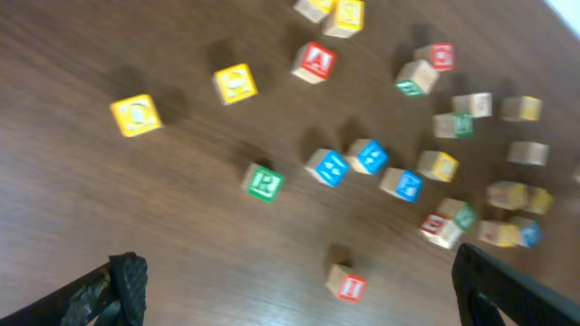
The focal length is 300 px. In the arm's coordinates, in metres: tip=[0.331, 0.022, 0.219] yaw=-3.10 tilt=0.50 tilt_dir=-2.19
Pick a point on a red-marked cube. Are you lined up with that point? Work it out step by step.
Red-marked cube: pixel (438, 52)
Spot straight below the gripper: (220, 179)
Gap right in the picture ≈ 0.251 m
Gap up in the picture ≈ 0.151 m
Picture right, in the arm's axes = (cos(yaw), sin(yaw)) = (cos(-3.10), sin(-3.10)) = (-0.999, -0.042)
Picture up, in the arm's axes = (-sin(yaw), cos(yaw)) = (0.042, -0.999)
Move = gap right × picture right + gap up × picture up = 0.251 × (-0.999, -0.042) + 0.151 × (0.042, -0.999) = (-0.244, -0.161) m
New position = tip + move = (0.331, 0.022) + (-0.244, -0.161) = (0.087, -0.139) m
Distance to move = √((-0.244)² + (-0.161)²) = 0.292 m
Lined up (within 0.02 m)? 0.292 ≥ 0.02, so no
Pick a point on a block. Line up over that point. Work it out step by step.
Block: pixel (133, 110)
Spot straight below the gripper: (220, 179)
Gap right in the picture ≈ -0.077 m
Gap up in the picture ≈ 0.067 m
Picture right, in the arm's axes = (cos(yaw), sin(yaw)) = (cos(-3.10), sin(-3.10)) = (-0.999, -0.042)
Picture up, in the arm's axes = (-sin(yaw), cos(yaw)) = (0.042, -0.999)
Move = gap right × picture right + gap up × picture up = -0.077 × (-0.999, -0.042) + 0.067 × (0.042, -0.999) = (0.080, -0.064) m
New position = tip + move = (0.331, 0.022) + (0.080, -0.064) = (0.411, -0.042) m
Distance to move = √(0.080² + (-0.064)²) = 0.102 m
Lined up before moving (within 0.02 m)? 0.102 ≥ 0.02, so no
